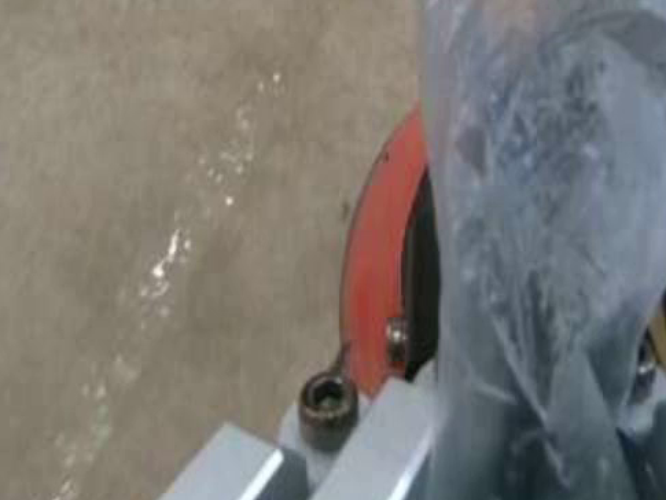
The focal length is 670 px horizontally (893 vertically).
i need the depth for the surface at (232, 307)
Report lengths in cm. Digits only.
53.5

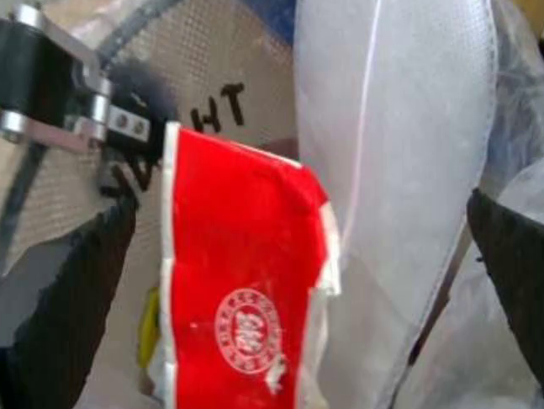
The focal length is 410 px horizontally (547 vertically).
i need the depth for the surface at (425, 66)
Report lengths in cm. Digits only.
16.6

